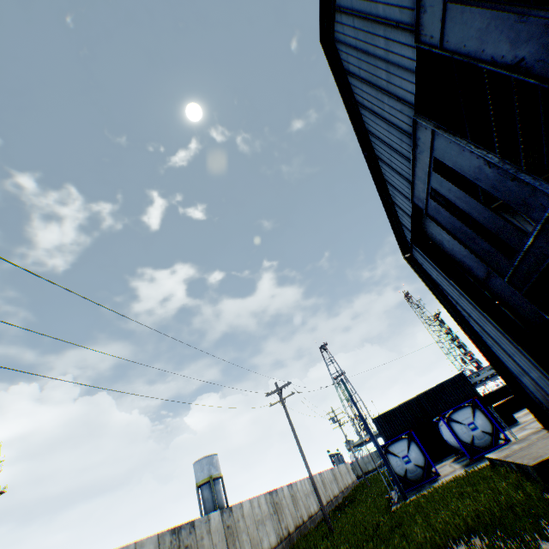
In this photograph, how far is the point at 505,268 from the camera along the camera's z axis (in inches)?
400

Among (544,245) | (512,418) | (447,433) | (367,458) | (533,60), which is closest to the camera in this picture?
(533,60)

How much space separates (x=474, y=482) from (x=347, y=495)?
3082cm

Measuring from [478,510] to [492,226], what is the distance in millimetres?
9222

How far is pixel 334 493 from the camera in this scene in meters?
34.3

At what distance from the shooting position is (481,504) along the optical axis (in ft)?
29.3

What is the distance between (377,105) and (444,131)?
425 centimetres

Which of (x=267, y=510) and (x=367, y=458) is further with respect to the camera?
(x=367, y=458)

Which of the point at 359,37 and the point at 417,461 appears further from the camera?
the point at 417,461

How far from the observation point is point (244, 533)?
16172 mm

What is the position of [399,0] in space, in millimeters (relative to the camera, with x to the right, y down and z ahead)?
(3723, -8175, 8188)

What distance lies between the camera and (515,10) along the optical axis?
559cm

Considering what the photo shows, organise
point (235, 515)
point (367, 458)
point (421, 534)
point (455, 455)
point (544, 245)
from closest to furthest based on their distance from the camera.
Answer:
point (544, 245), point (421, 534), point (235, 515), point (455, 455), point (367, 458)

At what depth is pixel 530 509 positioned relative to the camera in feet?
26.1

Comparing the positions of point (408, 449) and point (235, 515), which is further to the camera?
point (408, 449)

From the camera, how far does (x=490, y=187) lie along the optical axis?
8727 mm

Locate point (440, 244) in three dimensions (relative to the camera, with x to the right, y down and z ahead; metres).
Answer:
(8.98, -1.65, 14.84)

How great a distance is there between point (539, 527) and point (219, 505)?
1876 inches

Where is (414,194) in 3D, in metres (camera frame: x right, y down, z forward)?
(6.71, -3.84, 13.13)

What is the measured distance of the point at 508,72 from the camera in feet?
20.8

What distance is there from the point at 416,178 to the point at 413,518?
576 inches

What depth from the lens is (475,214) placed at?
1002 centimetres

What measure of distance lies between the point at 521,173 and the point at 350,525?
64.2ft
